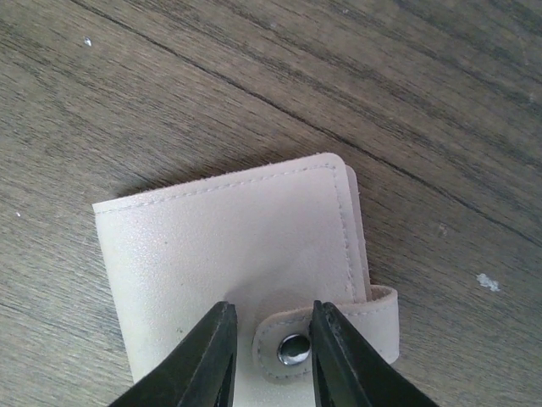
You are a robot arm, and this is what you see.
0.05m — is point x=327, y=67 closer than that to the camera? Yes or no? no
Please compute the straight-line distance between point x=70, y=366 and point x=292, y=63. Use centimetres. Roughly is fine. Around 13cm, point to point.
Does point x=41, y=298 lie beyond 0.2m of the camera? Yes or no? no
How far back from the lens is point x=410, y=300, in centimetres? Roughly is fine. Roughly 11cm from the viewpoint.
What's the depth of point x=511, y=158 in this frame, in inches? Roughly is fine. It's about 4in away.
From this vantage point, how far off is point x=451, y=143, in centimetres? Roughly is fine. 11cm or so.
